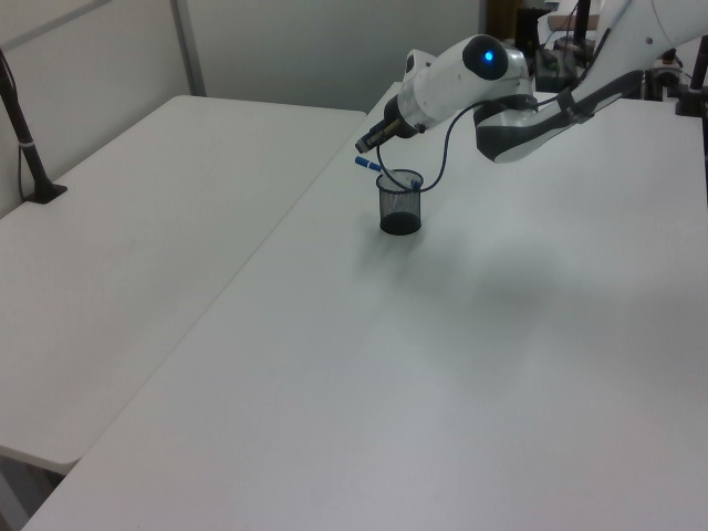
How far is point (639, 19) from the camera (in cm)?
87.9
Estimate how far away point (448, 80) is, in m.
0.987
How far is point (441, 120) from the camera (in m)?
1.073
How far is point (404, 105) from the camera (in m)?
1.082
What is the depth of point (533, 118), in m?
1.006
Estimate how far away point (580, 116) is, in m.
0.983
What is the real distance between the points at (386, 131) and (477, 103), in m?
0.169
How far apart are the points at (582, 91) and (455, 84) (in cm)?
17.9
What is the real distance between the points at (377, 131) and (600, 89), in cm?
37.6
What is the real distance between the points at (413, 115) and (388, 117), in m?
0.066
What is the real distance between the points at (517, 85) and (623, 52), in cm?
16.6
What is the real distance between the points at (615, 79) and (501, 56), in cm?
16.0
